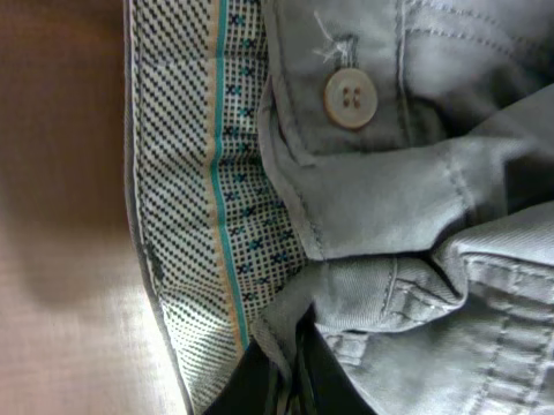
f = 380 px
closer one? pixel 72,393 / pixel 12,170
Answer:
Pixel 12,170.
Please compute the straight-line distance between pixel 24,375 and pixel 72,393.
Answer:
0.015 m.
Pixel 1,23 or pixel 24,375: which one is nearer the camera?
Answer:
Pixel 1,23.
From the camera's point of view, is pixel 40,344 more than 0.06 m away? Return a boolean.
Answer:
True
